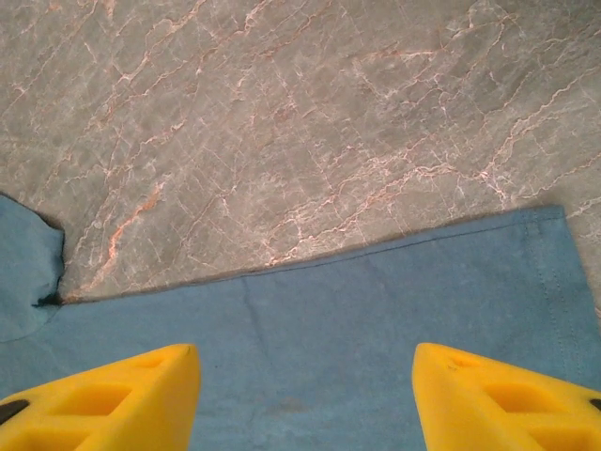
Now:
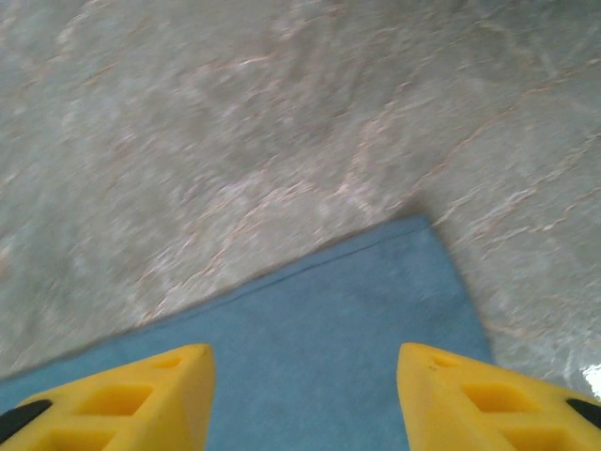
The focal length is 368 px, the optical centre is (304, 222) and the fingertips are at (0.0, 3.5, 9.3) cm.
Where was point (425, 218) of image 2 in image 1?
[558, 211]
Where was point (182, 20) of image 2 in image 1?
[362, 11]
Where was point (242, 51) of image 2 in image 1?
[412, 44]
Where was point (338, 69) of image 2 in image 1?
[500, 70]
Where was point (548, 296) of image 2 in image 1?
out of view
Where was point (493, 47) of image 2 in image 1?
out of view
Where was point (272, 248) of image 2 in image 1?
[406, 217]
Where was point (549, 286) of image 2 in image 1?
out of view
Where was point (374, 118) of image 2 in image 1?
[525, 117]
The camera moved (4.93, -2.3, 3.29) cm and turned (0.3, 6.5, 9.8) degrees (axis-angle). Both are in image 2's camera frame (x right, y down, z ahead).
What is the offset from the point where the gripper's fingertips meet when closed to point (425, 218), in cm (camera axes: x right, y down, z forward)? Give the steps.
Same point in image 1: (558, 211)
Lens distortion: small
Without the rotation = (558, 211) rotated by (-0.3, -6.5, -9.8) degrees = (496, 177)
Parallax in x = 496 - 425 = 71 px
Pixels from centre = 496 - 304 = 192 px
Depth = (focal length · move right - pixels from centre · move ahead) / parallax = (368 · 4.93 - 192 · 3.29) / 71 = (1814.24 - 631.68) / 71 = 1182.56 / 71 = 16.7 cm
Right of the camera = (x - centre x) · depth / focal length = (425 - 304) · 16.7 / 368 = 5.5 cm
Down from the camera = (y - centre y) · depth / focal length = (218 - 222) · 16.7 / 368 = -0.2 cm
From the fingertips = (right, down, depth) - fingertips = (5.5, -0.2, 16.7) - (0.0, 3.5, 9.3) = (5.5, -3.7, 7.4) cm
Is that point where the fingertips would close? no
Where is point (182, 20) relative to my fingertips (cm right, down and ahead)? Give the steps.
Same point in image 1: (362, 11)
Lens distortion: small
Without the rotation = (362, 11) rotated by (-0.3, -6.5, -9.8) degrees = (284, 12)
Parallax in x = 284 - 182 = 102 px
Pixels from centre = 284 - 304 = -20 px
Depth = (focal length · move right - pixels from centre · move ahead) / parallax = (368 · 4.93 - (-20) · 3.29) / 102 = (1814.24 - (-65.8)) / 102 = 1880.04 / 102 = 18.4 cm
Right of the camera = (x - centre x) · depth / focal length = (182 - 304) · 18.4 / 368 = -6.1 cm
Down from the camera = (y - centre y) · depth / focal length = (20 - 222) · 18.4 / 368 = -10.1 cm
From the fingertips = (right, down, depth) - fingertips = (-6.1, -10.1, 18.4) - (0.0, 3.5, 9.3) = (-6.1, -13.6, 9.1) cm
Is that point where the fingertips would close? no
